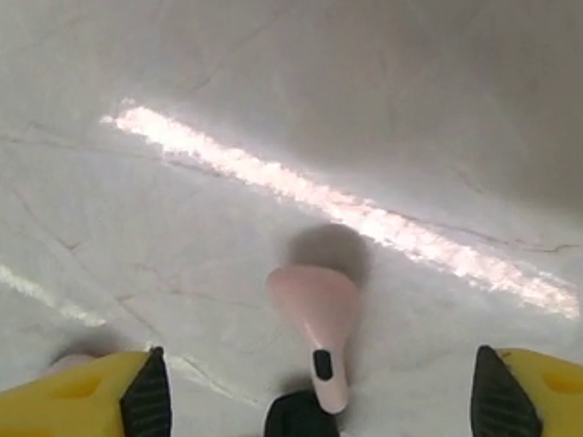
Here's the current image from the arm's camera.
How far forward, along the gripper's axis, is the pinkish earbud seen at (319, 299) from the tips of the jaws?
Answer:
Approximately 3.0 cm
